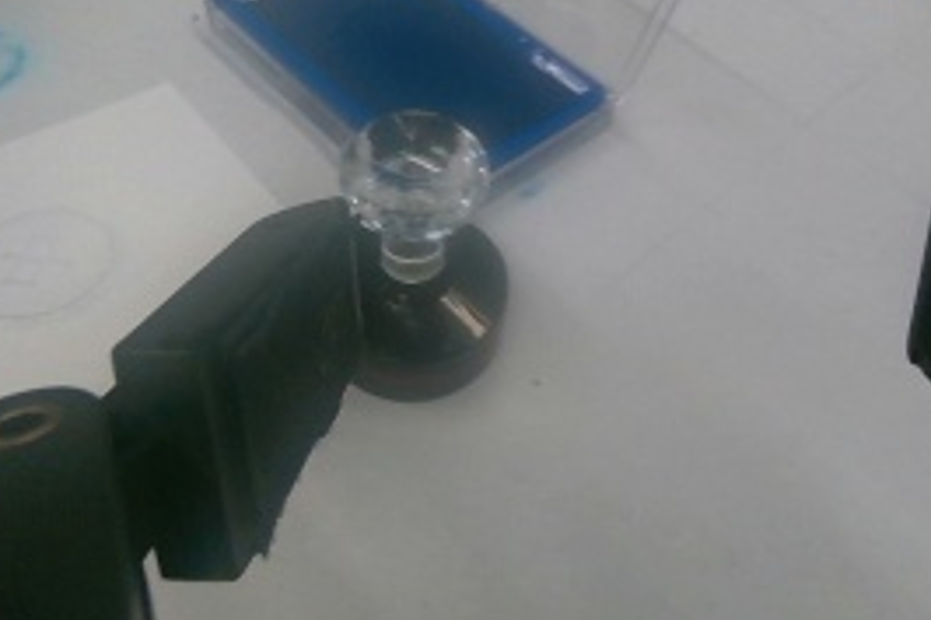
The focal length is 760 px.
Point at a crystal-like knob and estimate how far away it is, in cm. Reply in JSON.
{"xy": [414, 162], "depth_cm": 17.3}
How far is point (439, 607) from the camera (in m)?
0.18
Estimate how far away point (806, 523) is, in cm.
20.6
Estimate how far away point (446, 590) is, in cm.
18.0
